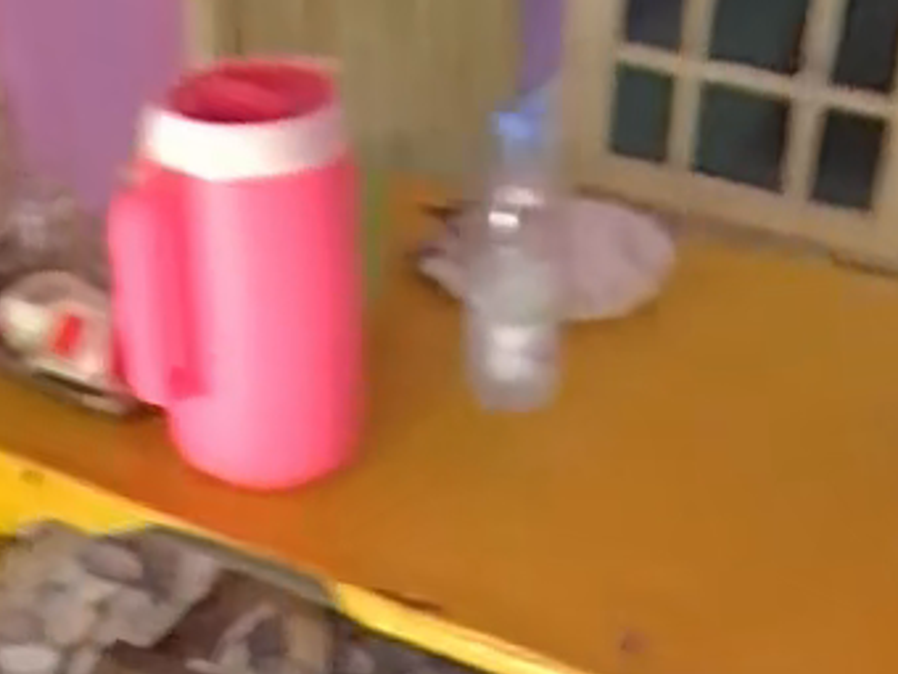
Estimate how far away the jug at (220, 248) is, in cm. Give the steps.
Endpoints: (222, 60), (250, 488)
Real span ≈ 29.4 cm
Span in pixels = √((250 - 222)² + (488 - 60)²) = 429 px
Focal length ≈ 1510 px
Distance = focal length × real span / span in pixels = 1510 × 29.4 / 429 = 103.5 cm
